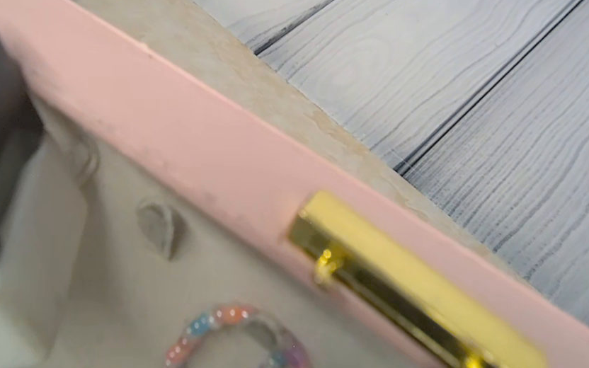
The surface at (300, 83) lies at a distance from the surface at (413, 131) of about 13.3 centimeters.
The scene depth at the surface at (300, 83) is 55.2 centimeters.
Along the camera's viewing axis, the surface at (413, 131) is 50.8 centimeters out.
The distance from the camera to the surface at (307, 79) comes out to 54.7 centimeters.
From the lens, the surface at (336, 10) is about 50.6 centimeters away.
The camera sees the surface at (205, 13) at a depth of 57.9 centimeters.
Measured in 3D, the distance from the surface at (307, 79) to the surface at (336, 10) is 7.9 centimeters.
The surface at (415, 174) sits 51.9 centimeters from the camera.
